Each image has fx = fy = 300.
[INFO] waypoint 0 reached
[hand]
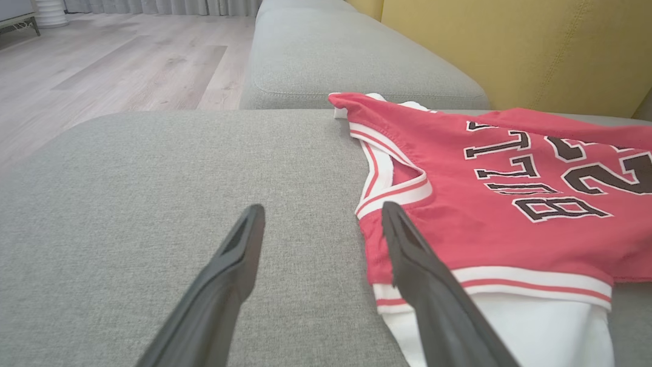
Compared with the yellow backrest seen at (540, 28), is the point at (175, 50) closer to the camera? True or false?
False.
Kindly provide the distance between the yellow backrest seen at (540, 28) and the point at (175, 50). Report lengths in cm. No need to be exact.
213 cm.
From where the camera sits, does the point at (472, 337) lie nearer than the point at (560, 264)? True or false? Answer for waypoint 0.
True.
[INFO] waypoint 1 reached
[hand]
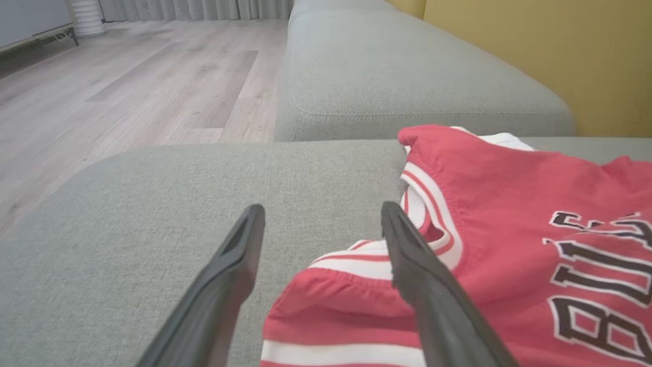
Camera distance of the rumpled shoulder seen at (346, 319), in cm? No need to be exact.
15 cm.
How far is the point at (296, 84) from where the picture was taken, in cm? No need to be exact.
59 cm.
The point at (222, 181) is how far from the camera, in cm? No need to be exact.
28 cm.
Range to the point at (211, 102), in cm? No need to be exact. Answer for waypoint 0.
133 cm.
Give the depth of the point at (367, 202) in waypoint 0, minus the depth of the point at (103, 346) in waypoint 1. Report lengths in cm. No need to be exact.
9 cm.
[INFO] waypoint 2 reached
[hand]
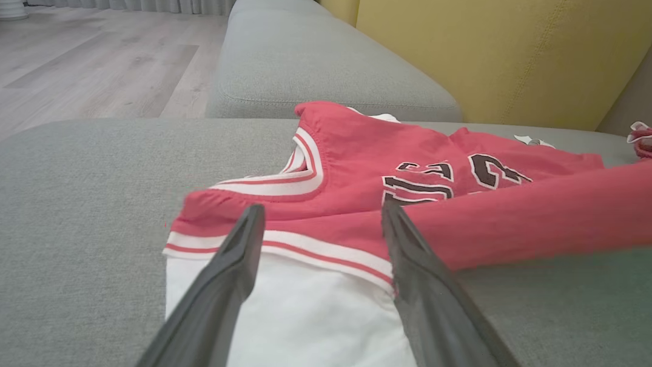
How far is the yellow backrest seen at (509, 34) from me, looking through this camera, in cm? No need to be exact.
60 cm.
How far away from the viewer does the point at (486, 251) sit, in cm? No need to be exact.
19 cm.
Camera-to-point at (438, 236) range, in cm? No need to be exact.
19 cm.
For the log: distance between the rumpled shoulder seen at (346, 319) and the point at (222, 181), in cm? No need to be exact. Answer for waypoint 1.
18 cm.
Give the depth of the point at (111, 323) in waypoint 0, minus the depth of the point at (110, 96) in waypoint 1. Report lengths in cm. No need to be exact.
-125 cm.
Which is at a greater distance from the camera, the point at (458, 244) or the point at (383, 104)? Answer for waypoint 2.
The point at (383, 104).
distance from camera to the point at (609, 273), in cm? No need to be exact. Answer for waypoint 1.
15 cm.
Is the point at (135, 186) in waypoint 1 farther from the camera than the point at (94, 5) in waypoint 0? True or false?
False.
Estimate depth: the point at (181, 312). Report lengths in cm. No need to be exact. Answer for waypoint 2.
6 cm.
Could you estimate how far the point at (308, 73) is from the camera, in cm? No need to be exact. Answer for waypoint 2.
63 cm.
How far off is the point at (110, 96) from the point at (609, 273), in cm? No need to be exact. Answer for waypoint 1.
182 cm.
